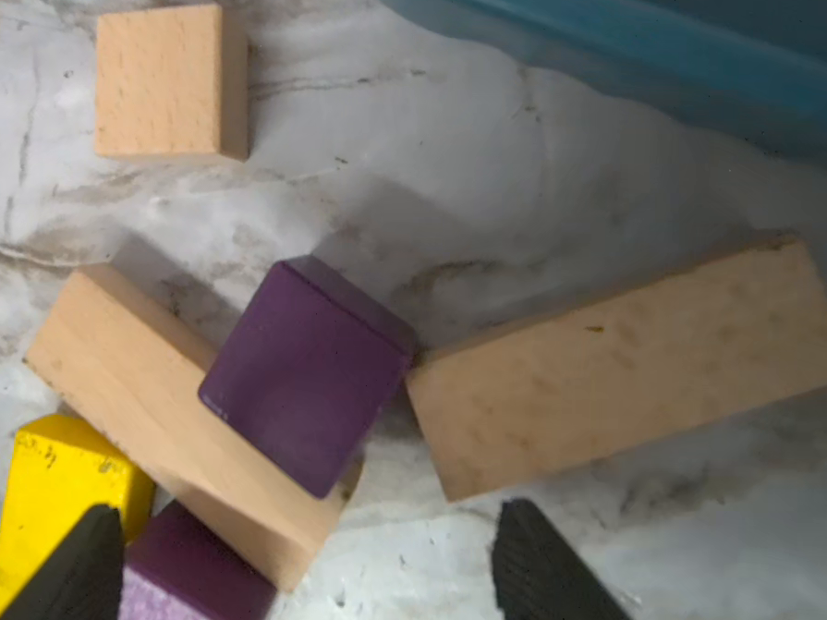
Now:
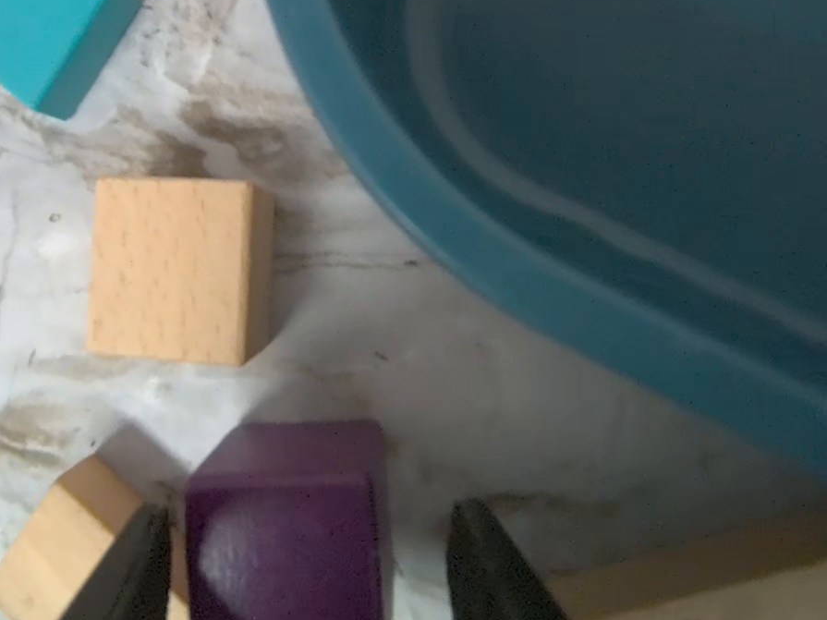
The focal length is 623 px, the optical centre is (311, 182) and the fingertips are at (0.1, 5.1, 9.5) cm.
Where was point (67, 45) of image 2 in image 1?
out of view
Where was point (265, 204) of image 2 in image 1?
[236, 33]
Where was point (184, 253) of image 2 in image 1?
[168, 66]
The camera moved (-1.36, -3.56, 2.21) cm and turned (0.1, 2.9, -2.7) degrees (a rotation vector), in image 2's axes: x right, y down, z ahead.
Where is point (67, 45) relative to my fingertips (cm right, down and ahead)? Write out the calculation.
Same point in image 1: out of view, so can't triangulate
Estimated depth ≈ 12.1 cm
Right of the camera ≈ -4.7 cm
Down from the camera ≈ -2.5 cm
From the fingertips = (right, down, depth) - fingertips = (-4.7, -2.5, 12.1) - (0.1, 5.1, 9.5) = (-4.8, -7.6, 2.6) cm
Between the fingers? no
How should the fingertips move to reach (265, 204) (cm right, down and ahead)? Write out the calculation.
Same point in image 1: (236, 33)
Lens distortion: small
Corrected for the turn = (236, 33) rotated by (-0.1, -2.9, 2.7) degrees = (211, 29)
Parallax in y = 29 - 204 = -175 px
Pixels from centre = 29 - 182 = -153 px
Depth = (focal length * move down - pixels from centre * move ahead) / parallax = (623 * (-3.56) - (-153) * 2.21) / (-175) = (-2217.88 - (-338.13)) / (-175) = -1879.75 / (-175) = 10.7 cm
Right of the camera = (x - centre x) * depth / focal length = (265 - 311) * 10.7 / 623 = -0.8 cm
Down from the camera = (y - centre y) * depth / focal length = (204 - 182) * 10.7 / 623 = 0.4 cm
From the fingertips = (right, down, depth) - fingertips = (-0.8, 0.4, 10.7) - (0.1, 5.1, 9.5) = (-0.9, -4.7, 1.2) cm
Between the fingers? no
